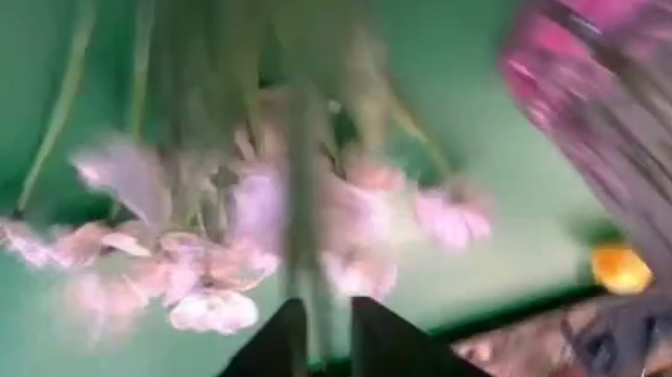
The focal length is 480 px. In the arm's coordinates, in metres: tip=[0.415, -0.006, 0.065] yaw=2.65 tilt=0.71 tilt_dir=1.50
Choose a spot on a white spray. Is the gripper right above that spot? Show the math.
White spray: pixel (202, 266)
Spot straight below the gripper: (254, 167)
Error right in the picture: about -0.020 m
Error up in the picture: about -0.038 m
Picture right, in the arm's axes = (cos(yaw), sin(yaw)) = (cos(2.65), sin(2.65)) = (-0.882, 0.472)
Picture up, in the arm's axes = (-sin(yaw), cos(yaw)) = (-0.472, -0.882)
Move = error right * picture right + error up * picture up = -0.020 * (-0.882, 0.472) + (-0.038) * (-0.472, -0.882) = (0.036, 0.024) m
Goal = tip + move = (0.415, -0.006) + (0.036, 0.024) = (0.451, 0.018) m
Distance to move = sqrt(0.036^2 + 0.024^2) = 0.043 m
Lined up (within 0.02 m)? 0.043 >= 0.02, so no
